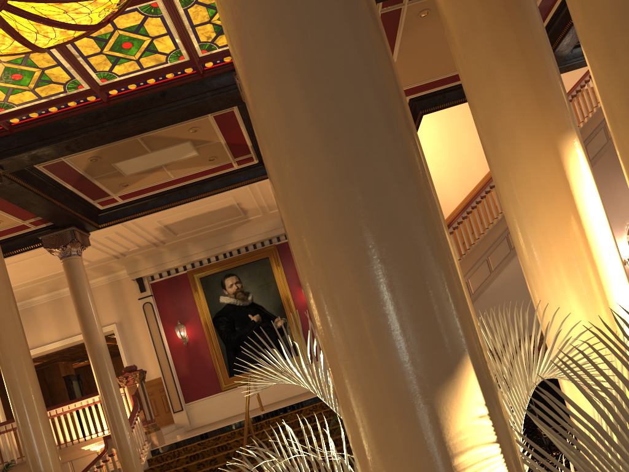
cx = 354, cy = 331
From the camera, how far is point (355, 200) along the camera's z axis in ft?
3.45

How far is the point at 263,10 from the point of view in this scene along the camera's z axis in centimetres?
109

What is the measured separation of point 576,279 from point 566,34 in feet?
27.3

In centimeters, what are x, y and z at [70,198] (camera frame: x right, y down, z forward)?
(-492, -226, 913)

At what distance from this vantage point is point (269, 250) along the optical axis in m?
14.8

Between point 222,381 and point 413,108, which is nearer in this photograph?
point 413,108

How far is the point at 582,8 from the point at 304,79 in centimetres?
72

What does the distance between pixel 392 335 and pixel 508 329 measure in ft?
35.5

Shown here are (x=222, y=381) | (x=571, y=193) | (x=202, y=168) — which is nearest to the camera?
(x=571, y=193)

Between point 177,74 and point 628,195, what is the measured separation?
13.4m

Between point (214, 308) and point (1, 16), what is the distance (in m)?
10.5

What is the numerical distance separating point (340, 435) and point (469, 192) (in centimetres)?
895

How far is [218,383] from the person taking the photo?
14.6 meters

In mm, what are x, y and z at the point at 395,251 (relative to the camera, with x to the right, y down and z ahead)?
(75, -156, 1049)

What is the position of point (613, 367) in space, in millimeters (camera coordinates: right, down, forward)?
(625, 89, 1293)

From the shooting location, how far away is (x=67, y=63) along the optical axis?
598 centimetres

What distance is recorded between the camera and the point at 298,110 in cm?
107

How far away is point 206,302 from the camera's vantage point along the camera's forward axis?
14.7 metres

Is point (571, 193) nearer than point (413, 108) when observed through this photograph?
Yes

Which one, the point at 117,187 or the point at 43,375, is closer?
the point at 117,187

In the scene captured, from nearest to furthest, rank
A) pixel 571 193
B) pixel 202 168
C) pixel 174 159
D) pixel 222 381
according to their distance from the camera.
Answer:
1. pixel 571 193
2. pixel 174 159
3. pixel 202 168
4. pixel 222 381

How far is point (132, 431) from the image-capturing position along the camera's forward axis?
1025 centimetres

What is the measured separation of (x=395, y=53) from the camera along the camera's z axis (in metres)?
7.95
